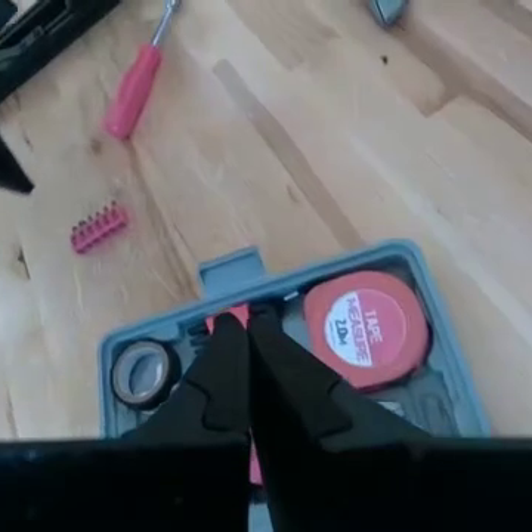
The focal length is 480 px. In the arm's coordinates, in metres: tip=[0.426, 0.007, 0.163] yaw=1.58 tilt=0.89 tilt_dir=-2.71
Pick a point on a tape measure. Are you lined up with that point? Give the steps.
Tape measure: pixel (367, 325)
Going straight down, the gripper lands at: (375, 426)
Gap right in the image ≈ 0.006 m
Gap up in the image ≈ 0.045 m
Image right, in the arm's axes = (cos(yaw), sin(yaw)) = (cos(1.58), sin(1.58)) = (-0.009, 1.000)
Image up, in the arm's axes = (-sin(yaw), cos(yaw)) = (-1.000, -0.009)
Move = gap right × image right + gap up × image up = 0.006 × (-0.009, 1.000) + 0.045 × (-1.000, -0.009) = (-0.045, 0.006) m
New position = tip + move = (0.426, 0.007) + (-0.045, 0.006) = (0.381, 0.013) m
Distance to move = √((-0.045)² + 0.006²) = 0.045 m
Lined up (within 0.02 m)? 0.045 ≥ 0.02, so no
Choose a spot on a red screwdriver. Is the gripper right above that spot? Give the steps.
Red screwdriver: pixel (136, 82)
Going straight down, the gripper lands at: (375, 426)
Gap right in the image ≈ -0.149 m
Gap up in the image ≈ 0.281 m
Image right, in the arm's axes = (cos(yaw), sin(yaw)) = (cos(1.58), sin(1.58)) = (-0.009, 1.000)
Image up, in the arm's axes = (-sin(yaw), cos(yaw)) = (-1.000, -0.009)
Move = gap right × image right + gap up × image up = -0.149 × (-0.009, 1.000) + 0.281 × (-1.000, -0.009) = (-0.280, -0.152) m
New position = tip + move = (0.426, 0.007) + (-0.280, -0.152) = (0.146, -0.145) m
Distance to move = √((-0.280)² + (-0.152)²) = 0.319 m
Lined up (within 0.02 m)? 0.319 ≥ 0.02, so no
